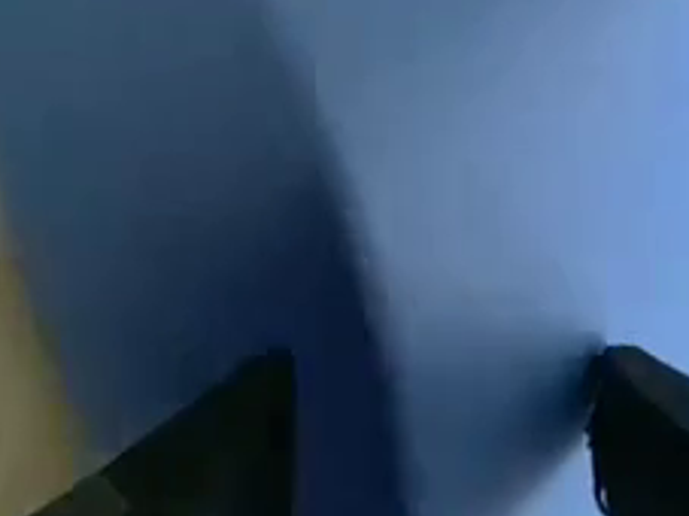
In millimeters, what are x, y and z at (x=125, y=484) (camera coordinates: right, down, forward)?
(-16, 16, 71)

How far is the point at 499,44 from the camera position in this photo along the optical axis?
0.166m

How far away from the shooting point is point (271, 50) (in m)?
0.152

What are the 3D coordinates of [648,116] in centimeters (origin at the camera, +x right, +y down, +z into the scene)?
(5.5, -2.6, 17.5)

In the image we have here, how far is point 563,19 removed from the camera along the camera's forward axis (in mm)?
173

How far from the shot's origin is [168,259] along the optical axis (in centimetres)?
13.8

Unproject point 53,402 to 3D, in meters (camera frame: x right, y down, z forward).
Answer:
(-0.037, 0.018, 0.127)

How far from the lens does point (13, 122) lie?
0.435 feet

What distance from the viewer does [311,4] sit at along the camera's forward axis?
0.157m

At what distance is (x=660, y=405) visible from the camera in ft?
0.287

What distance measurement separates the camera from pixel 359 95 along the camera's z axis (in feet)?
0.508

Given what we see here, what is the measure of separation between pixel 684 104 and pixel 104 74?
0.344ft

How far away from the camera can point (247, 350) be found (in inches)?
5.47

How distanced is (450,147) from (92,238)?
5.8 cm

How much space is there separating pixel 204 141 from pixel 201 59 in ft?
0.043
